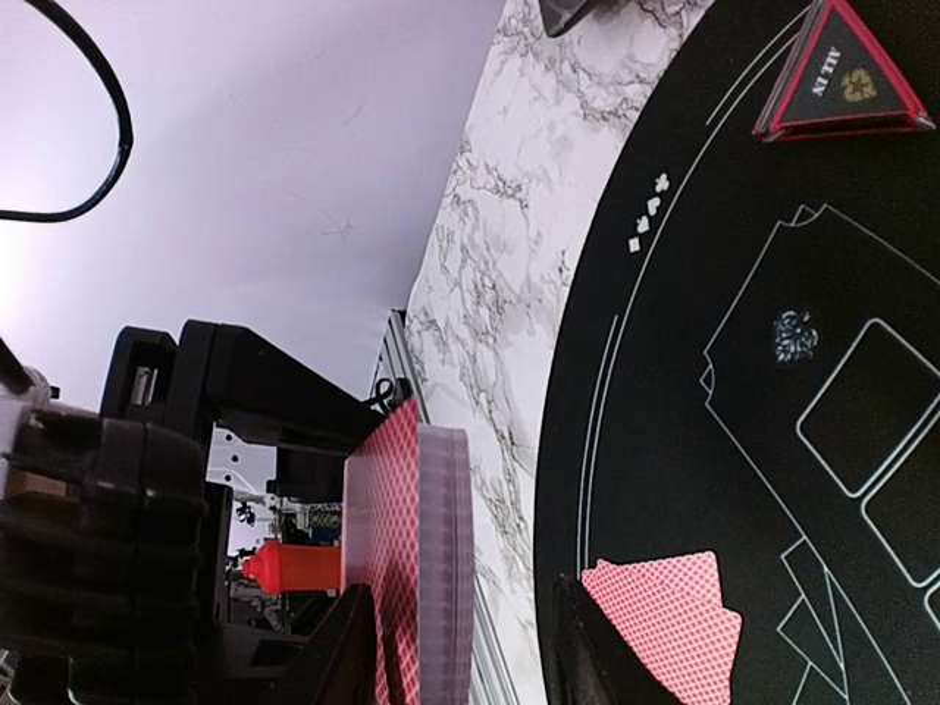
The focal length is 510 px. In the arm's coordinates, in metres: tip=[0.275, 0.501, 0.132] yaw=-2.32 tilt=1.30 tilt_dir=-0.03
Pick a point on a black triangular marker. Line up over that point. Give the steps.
Black triangular marker: at (840, 84)
Where the gripper would land: (463, 604)
Offset right in the picture ~ 0.071 m
Offset up in the picture ~ 0.136 m
Picture right, in the arm's axes = (cos(yaw), sin(yaw)) = (cos(-2.32), sin(-2.32)) = (-0.681, -0.732)
Picture up, in the arm's axes = (-sin(yaw), cos(yaw)) = (0.732, -0.681)
Move = offset right * picture right + offset up * picture up = 0.071 * (-0.681, -0.732) + 0.136 * (0.732, -0.681) = (0.051, -0.145) m
New position = tip + move = (0.275, 0.501) + (0.051, -0.145) = (0.326, 0.356) m
Distance to move = sqrt(0.051**2 + (-0.145)**2) = 0.154 m
Lined up before the move (within 0.02 m)? 0.154 >= 0.02, so no
